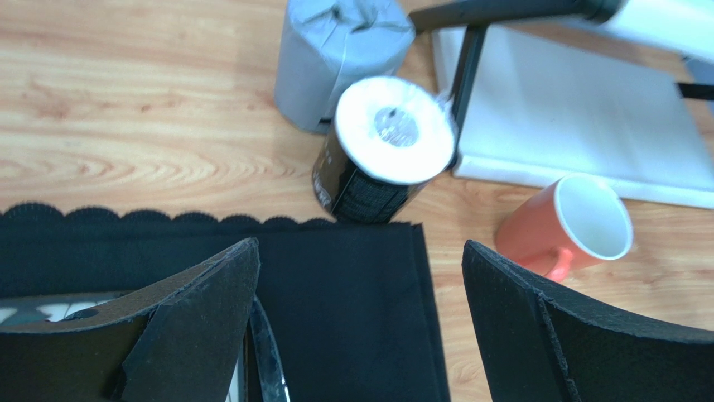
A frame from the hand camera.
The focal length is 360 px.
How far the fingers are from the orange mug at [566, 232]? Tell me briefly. Approximately 0.230 meters.
